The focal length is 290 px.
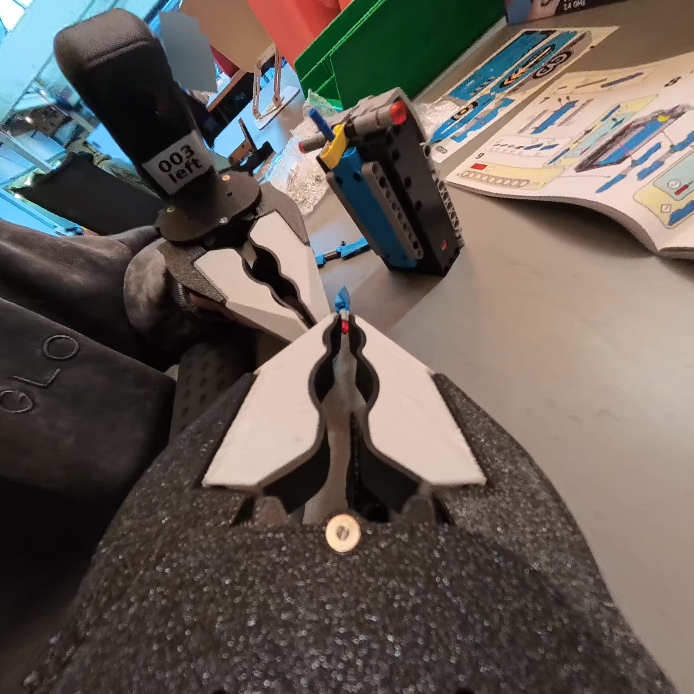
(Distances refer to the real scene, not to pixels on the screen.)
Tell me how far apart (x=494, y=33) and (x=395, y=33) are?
13.2 centimetres

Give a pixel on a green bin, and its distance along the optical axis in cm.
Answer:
[394,48], 35.7 cm

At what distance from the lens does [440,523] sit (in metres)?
0.060

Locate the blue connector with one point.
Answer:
(342, 296)

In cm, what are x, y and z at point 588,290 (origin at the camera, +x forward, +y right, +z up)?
(15.6, 13.0, 3.1)

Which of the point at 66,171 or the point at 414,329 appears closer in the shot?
the point at 414,329

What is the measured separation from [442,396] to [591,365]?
103 millimetres

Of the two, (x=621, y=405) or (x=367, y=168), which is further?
(x=367, y=168)

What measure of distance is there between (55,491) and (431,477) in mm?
303

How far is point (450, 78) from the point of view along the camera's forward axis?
37.2cm

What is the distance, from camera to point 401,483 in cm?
6.7

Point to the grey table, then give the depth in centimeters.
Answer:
(526,375), 15.2 centimeters

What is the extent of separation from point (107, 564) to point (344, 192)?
19.2 centimetres

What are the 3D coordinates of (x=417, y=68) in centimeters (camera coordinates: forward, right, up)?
(38.1, 9.2, 36.5)

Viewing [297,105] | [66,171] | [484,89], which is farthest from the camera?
[66,171]

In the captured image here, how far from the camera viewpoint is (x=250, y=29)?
2.752 feet

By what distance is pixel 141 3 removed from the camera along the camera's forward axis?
3.998 meters

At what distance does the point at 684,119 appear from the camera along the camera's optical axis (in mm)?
153

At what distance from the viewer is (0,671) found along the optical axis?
0.155 meters

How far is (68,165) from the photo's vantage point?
1042 millimetres
